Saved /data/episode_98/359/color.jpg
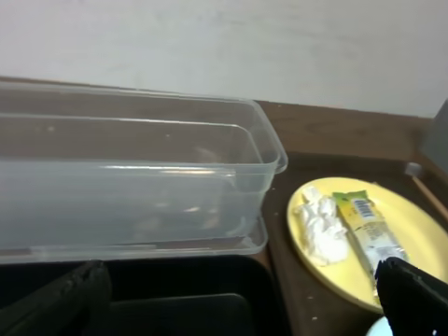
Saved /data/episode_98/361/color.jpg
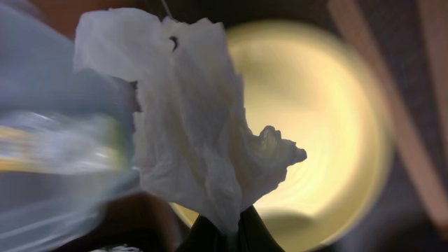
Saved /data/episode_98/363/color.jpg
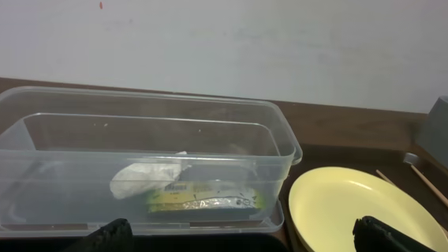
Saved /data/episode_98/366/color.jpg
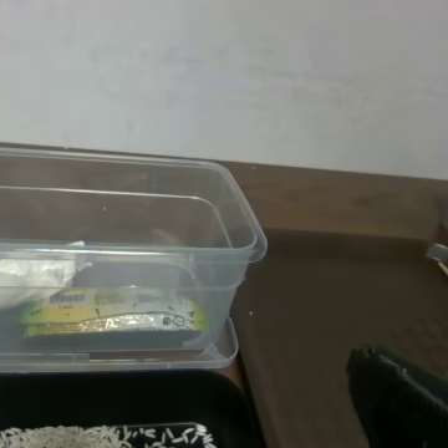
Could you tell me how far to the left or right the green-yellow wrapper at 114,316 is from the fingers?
left 4 cm
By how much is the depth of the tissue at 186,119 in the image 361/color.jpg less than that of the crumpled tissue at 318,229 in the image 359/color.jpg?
22 cm
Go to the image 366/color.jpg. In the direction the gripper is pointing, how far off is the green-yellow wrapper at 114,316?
~15 cm
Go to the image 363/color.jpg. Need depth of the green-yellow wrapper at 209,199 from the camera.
~28 cm
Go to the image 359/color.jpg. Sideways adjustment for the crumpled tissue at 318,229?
right 8 cm
